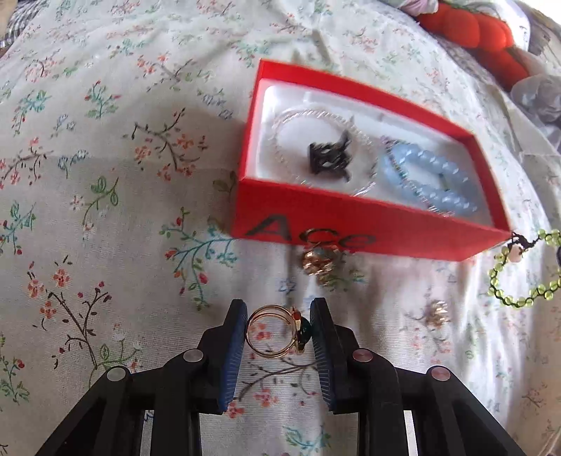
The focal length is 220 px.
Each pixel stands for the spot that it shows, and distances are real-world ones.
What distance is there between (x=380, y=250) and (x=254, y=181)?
0.317ft

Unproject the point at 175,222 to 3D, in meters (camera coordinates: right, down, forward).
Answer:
(-0.058, -0.008, 0.134)

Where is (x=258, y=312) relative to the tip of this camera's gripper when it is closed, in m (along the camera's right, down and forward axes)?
(-0.012, 0.005, 0.000)

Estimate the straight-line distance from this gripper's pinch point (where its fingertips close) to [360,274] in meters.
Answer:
0.053

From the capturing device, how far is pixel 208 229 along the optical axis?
0.452 ft

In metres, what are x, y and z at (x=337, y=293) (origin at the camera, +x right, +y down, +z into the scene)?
(0.033, 0.033, 0.146)

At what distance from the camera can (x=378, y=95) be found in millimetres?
142

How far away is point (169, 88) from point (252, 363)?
197 mm

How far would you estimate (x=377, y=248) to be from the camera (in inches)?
5.85

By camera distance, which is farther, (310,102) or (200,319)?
(310,102)

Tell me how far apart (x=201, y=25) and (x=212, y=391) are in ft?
1.160

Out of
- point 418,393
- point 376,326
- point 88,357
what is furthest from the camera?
point 376,326

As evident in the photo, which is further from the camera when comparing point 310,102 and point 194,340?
point 310,102

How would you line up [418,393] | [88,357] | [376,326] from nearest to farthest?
[418,393]
[88,357]
[376,326]

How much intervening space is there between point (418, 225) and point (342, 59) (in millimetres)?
230

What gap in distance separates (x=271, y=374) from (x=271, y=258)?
63 millimetres

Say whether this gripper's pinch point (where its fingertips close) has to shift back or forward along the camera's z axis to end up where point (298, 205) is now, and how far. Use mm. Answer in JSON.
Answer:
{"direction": "back", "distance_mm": 24}

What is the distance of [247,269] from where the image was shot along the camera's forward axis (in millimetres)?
137

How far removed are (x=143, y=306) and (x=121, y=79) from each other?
184 millimetres

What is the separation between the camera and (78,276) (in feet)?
0.349

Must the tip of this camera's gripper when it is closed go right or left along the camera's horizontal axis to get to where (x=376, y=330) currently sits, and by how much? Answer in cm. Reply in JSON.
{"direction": "right", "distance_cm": 5.4}

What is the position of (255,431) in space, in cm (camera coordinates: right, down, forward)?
(-1.3, 9.7, 10.1)

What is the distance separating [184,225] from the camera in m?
0.135

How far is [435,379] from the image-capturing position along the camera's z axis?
6.1 cm

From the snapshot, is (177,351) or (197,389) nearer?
(197,389)

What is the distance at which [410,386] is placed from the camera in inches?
2.51

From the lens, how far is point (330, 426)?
0.111 meters
